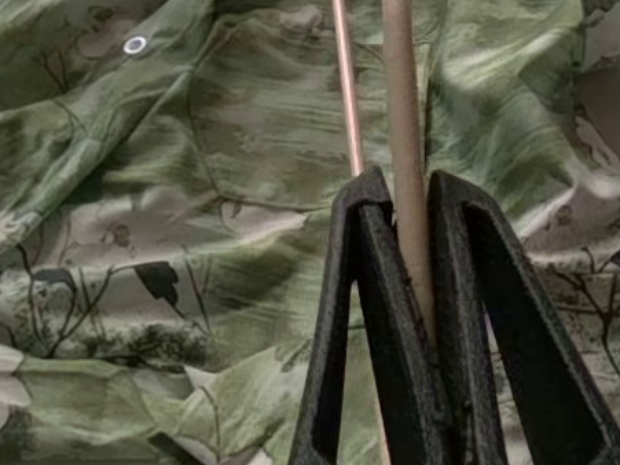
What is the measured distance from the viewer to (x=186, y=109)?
421mm

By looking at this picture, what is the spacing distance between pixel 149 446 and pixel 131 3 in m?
0.231

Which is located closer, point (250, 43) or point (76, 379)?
point (76, 379)

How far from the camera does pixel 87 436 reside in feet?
1.152

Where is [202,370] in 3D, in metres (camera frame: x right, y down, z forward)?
(-0.045, 0.058, 0.374)

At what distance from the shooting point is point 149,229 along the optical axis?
0.400 metres

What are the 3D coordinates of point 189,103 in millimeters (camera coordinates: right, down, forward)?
(-57, -61, 426)

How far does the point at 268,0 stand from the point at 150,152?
0.110 metres

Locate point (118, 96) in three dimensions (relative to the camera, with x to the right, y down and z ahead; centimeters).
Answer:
(-8.9, -6.3, 42.0)

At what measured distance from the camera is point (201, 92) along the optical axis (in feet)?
1.414

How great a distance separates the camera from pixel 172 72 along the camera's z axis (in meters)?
0.428

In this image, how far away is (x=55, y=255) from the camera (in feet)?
1.299

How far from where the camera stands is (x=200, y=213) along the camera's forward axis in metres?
0.407

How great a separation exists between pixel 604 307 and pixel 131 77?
241 mm

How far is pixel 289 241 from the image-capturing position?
39.7 cm

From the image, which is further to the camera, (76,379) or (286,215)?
(286,215)

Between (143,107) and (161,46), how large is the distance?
4.2 centimetres

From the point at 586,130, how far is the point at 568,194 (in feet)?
0.176

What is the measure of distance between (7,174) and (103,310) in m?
0.089

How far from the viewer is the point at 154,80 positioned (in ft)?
1.392
